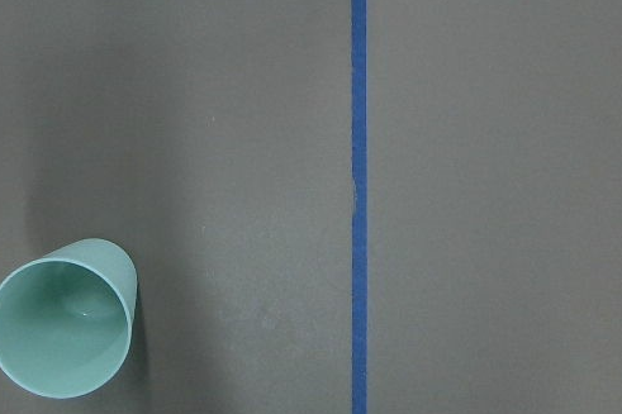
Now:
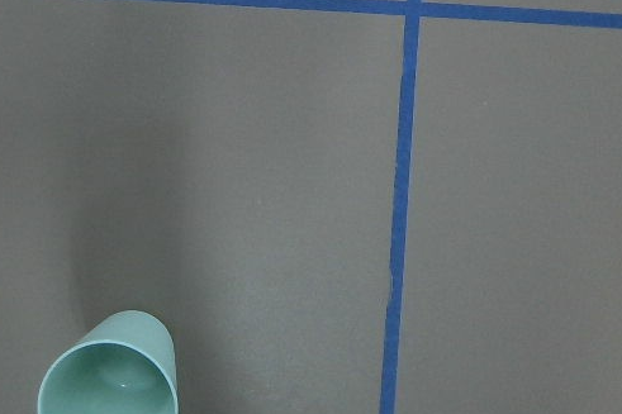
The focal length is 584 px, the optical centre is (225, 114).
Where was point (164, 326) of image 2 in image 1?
[126, 253]
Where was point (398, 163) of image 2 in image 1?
[354, 68]
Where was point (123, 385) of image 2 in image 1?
[85, 314]
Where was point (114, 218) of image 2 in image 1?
[66, 147]
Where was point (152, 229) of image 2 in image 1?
[106, 156]
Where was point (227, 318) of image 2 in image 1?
[190, 240]
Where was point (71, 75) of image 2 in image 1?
[9, 3]
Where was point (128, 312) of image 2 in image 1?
[90, 240]
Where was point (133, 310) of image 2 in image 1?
[95, 238]
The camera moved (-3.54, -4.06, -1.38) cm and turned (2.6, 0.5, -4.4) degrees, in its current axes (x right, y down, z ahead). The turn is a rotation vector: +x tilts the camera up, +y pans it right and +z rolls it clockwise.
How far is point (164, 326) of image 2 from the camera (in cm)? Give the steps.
In image 1: (126, 253)
Lens distortion: small
Corrected for the turn = (126, 253) rotated by (-2.6, -0.5, 4.4) degrees = (108, 273)
Disparity in x = 108 - 164 = -56 px
Pixels from centre = 108 - 225 = -117 px
Depth = (focal length × move right - pixels from centre × move ahead) / disparity = (584 × (-3.54) - (-117) × (-1.38)) / (-56) = (-2067.36 - 161.46) / (-56) = -2228.82 / (-56) = 39.8 cm
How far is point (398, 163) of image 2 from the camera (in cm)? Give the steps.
In image 1: (354, 68)
Lens distortion: small
Corrected for the turn = (354, 68) rotated by (-2.6, -0.5, 4.4) degrees = (351, 104)
Disparity in y = 104 - 163 = -59 px
Pixels from centre = 104 - 114 = -10 px
Depth = (focal length × move down - pixels from centre × move ahead) / disparity = (584 × (-4.06) - (-10) × (-1.38)) / (-59) = (-2371.04 - 13.8) / (-59) = -2384.84 / (-59) = 40.4 cm
